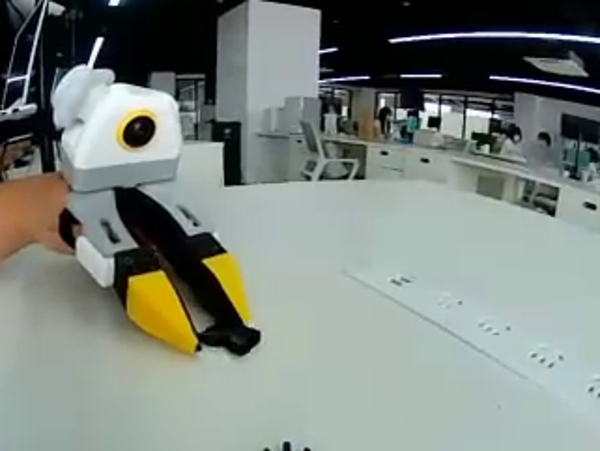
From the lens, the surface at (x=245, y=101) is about 15.2 feet away.
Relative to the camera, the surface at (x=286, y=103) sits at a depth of 13.7 feet.
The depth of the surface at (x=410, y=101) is 17.1 feet.
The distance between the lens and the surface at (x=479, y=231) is 1.6 feet.
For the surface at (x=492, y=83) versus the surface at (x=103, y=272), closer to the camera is the surface at (x=103, y=272).
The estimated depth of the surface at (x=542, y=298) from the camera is 0.9 feet.
